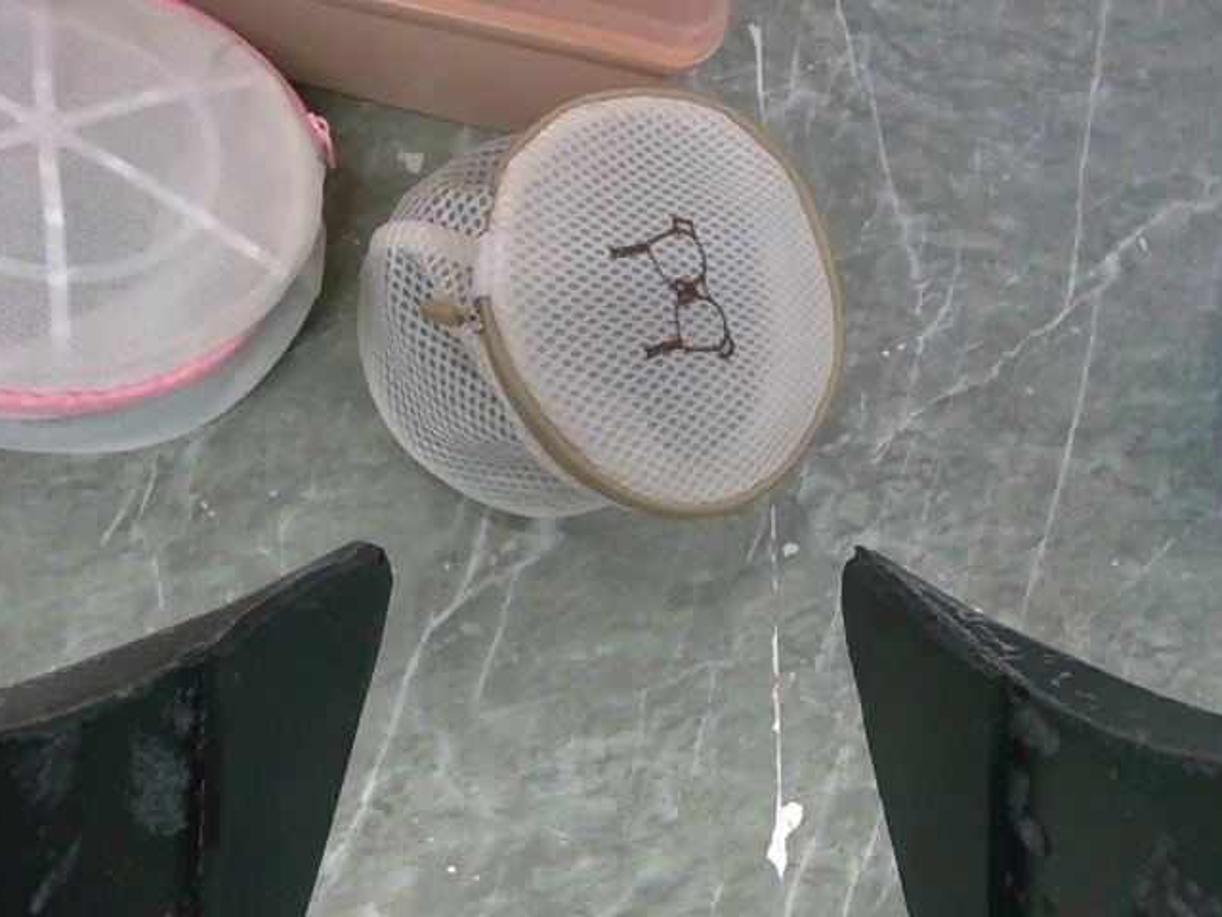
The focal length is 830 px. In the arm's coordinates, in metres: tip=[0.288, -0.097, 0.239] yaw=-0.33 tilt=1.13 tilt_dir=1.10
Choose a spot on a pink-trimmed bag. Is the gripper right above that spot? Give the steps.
Pink-trimmed bag: pixel (48, 213)
Spot straight below the gripper: (476, 610)
Offset right in the picture ≈ -0.141 m
Offset up in the picture ≈ 0.104 m
Picture right, in the arm's axes = (cos(yaw), sin(yaw)) = (cos(-0.33), sin(-0.33)) = (0.946, -0.324)
Picture up, in the arm's axes = (-sin(yaw), cos(yaw)) = (0.324, 0.946)
Move = offset right × picture right + offset up × picture up = -0.141 × (0.946, -0.324) + 0.104 × (0.324, 0.946) = (-0.100, 0.144) m
New position = tip + move = (0.288, -0.097) + (-0.100, 0.144) = (0.188, 0.047) m
Distance to move = √((-0.100)² + 0.144²) = 0.175 m
Lined up (within 0.02 m)? 0.175 ≥ 0.02, so no
